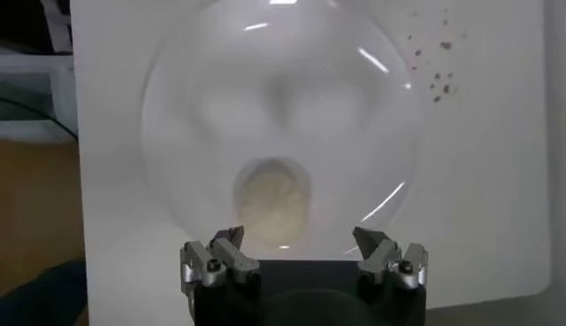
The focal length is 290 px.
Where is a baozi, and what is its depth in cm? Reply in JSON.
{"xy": [272, 198], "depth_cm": 33.7}
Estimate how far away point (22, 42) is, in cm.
68.9
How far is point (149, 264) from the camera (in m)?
0.326
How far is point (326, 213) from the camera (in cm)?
35.3
